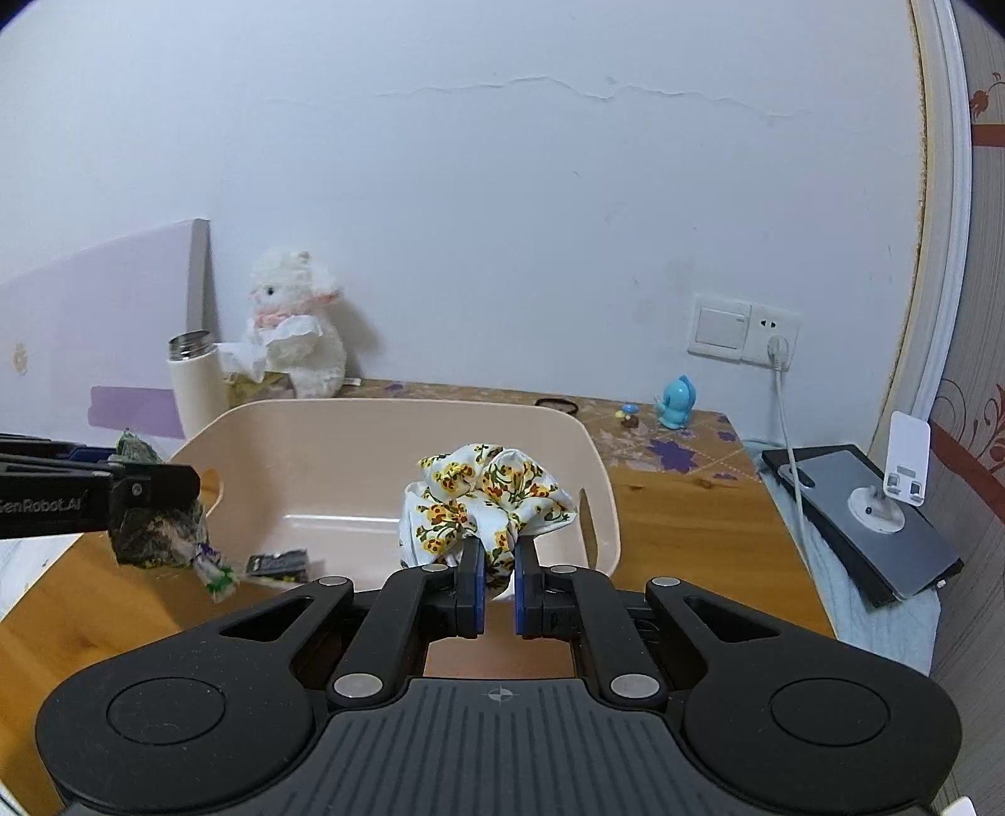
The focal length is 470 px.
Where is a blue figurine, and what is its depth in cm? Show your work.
Pixel: (678, 398)
Edges: (666, 427), (683, 375)
Size in the image = sqrt((683 - 666)**2 + (427 - 375)**2) = 55 px
Physical size ~ 7.3 cm
Distance = focal length * physical size / size in the image = 470 * 7.3 / 55 = 62.4 cm
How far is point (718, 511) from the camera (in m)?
0.45
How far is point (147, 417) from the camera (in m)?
0.70
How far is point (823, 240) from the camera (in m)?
0.52
